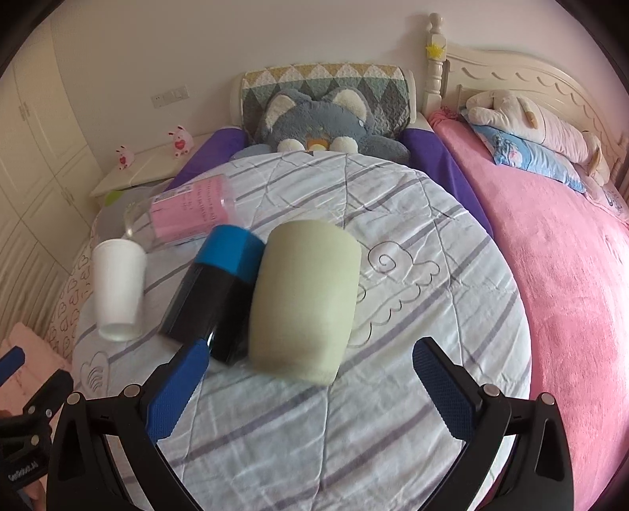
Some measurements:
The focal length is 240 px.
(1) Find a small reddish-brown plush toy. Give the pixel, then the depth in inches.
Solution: No small reddish-brown plush toy in view, so I can't say.
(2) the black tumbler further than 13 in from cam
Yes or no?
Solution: No
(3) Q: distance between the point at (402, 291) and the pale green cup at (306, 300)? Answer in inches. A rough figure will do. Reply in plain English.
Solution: Straight-line distance, the point at (402, 291) to the pale green cup at (306, 300): 4 in.
